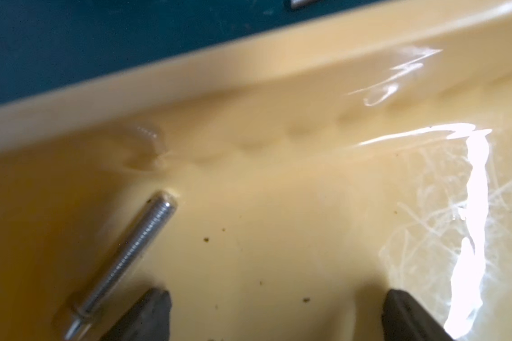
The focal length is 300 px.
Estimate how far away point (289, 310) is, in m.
0.10
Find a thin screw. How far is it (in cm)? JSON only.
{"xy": [160, 208], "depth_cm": 9.4}
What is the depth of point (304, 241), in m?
0.10
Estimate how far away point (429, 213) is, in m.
0.10
